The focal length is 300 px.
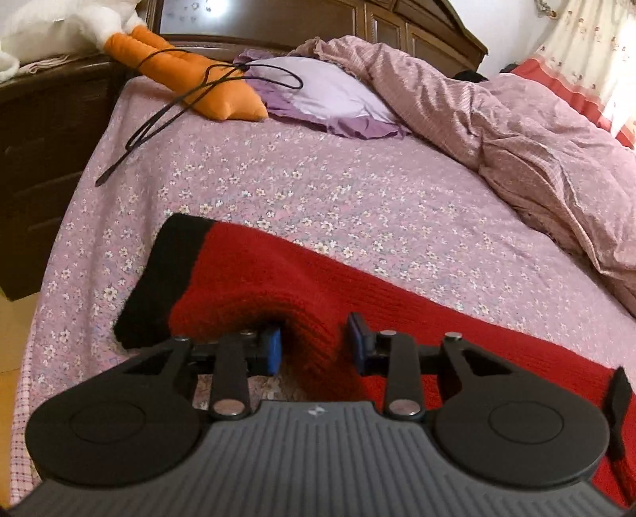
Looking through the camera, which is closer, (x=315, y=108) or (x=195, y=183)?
(x=195, y=183)

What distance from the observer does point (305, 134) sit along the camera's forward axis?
40.0 cm

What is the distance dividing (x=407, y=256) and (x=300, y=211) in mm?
101

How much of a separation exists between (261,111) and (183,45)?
0.411 m

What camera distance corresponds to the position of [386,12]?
879 millimetres

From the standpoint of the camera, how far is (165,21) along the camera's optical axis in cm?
49.1

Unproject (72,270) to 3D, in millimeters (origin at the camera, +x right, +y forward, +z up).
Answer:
(-221, 199, -19)

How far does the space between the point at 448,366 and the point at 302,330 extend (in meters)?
0.061

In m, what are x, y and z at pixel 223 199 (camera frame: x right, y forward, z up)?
(-0.080, 0.242, 0.042)

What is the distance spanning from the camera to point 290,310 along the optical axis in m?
0.120

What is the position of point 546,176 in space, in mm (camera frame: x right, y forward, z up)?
(409, 406, 131)

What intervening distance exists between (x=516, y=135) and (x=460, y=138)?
0.401 ft

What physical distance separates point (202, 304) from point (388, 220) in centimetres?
20.8

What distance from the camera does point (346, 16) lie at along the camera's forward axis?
0.788 metres

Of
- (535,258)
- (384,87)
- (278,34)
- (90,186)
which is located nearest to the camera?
(90,186)

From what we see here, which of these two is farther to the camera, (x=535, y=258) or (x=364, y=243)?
(x=535, y=258)

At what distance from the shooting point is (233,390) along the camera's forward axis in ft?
0.217

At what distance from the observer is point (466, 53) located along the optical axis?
1342mm

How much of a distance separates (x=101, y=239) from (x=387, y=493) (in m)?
0.276

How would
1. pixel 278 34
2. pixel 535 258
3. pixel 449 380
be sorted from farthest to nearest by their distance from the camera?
pixel 278 34 → pixel 535 258 → pixel 449 380

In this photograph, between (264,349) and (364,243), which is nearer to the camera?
(264,349)

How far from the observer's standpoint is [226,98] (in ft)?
1.215

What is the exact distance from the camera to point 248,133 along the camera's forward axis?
0.358 meters
